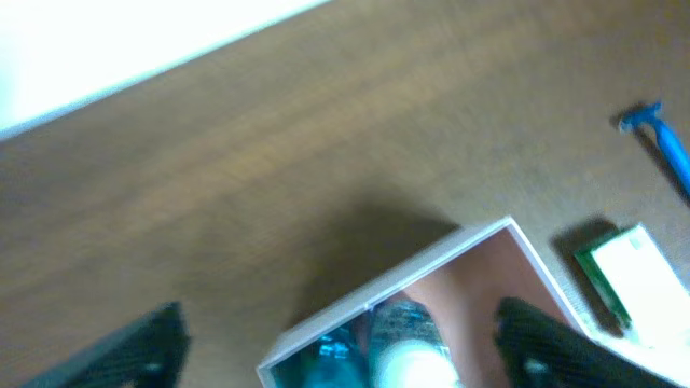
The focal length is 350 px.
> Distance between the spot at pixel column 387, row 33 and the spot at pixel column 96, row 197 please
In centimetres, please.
32.9 cm
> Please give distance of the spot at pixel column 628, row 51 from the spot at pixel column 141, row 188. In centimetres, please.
50.4 cm
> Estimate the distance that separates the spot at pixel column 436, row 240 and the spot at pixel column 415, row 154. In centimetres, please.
8.4 cm
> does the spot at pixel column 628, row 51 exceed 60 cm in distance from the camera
nope
